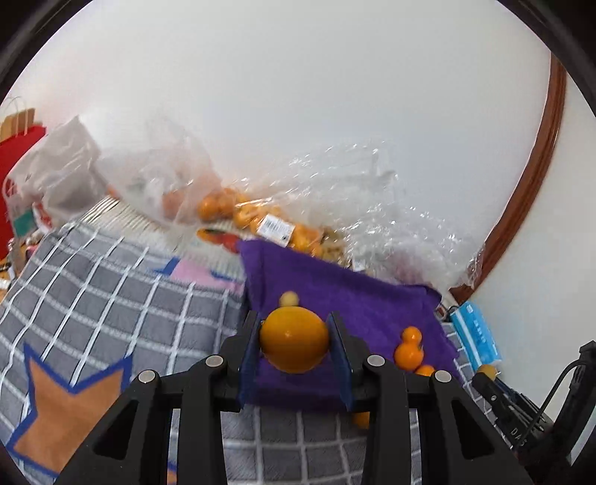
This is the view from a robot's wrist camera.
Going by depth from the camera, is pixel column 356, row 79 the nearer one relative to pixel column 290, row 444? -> Nope.
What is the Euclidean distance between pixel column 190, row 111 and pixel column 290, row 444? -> Best guess: 0.508 m.
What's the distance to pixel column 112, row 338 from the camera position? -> Maybe 0.155 m.
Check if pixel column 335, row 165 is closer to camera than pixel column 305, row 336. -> Nope.
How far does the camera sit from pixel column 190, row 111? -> I'd say 0.330 m.
